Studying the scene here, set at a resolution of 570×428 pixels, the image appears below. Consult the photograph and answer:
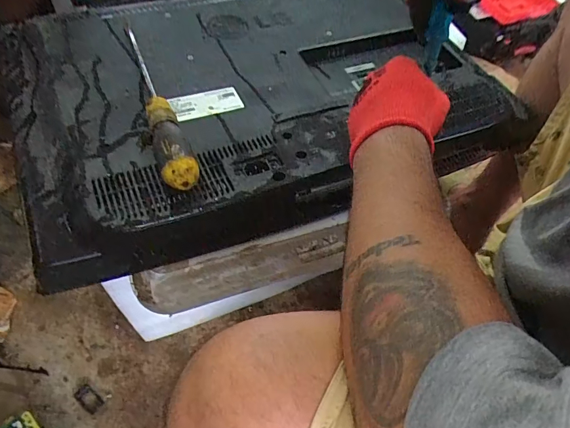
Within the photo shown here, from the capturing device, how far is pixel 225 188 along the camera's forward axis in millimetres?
408

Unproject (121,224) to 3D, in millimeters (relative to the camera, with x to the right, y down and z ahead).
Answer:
(-147, 11, 377)

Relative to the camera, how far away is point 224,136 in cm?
45.1

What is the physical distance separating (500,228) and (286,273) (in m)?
0.25

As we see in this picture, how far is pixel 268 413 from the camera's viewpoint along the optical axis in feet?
0.68

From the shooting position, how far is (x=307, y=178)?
41.5 cm

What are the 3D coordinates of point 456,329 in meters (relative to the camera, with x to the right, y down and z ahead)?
(0.077, 0.052, 0.176)

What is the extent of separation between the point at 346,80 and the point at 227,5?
0.677 ft

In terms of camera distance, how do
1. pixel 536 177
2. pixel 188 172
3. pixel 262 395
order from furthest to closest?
pixel 536 177 → pixel 188 172 → pixel 262 395

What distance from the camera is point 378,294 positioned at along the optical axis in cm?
21.0

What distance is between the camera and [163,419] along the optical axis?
63.8 centimetres

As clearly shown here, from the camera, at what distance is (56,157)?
438 millimetres

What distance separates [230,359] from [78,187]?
265mm

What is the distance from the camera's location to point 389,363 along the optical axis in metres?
0.18

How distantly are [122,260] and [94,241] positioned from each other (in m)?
0.04

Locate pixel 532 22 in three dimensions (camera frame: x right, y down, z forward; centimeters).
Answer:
(74.5, -57.0, 124.5)

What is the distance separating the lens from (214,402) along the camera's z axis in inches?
8.52

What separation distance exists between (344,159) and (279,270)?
0.455 ft

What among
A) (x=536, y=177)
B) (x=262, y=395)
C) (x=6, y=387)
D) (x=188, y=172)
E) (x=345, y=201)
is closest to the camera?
(x=262, y=395)

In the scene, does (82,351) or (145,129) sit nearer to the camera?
(145,129)

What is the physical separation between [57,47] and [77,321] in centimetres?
44.0

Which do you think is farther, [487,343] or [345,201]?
[345,201]

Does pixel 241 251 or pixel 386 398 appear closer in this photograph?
pixel 386 398
